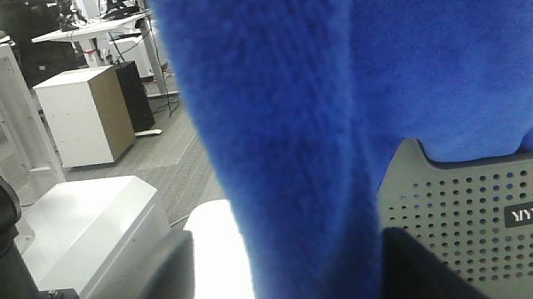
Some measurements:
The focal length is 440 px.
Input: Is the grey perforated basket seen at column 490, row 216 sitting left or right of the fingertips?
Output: Looks like right.
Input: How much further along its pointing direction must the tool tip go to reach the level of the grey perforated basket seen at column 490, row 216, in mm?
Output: 200 millimeters.
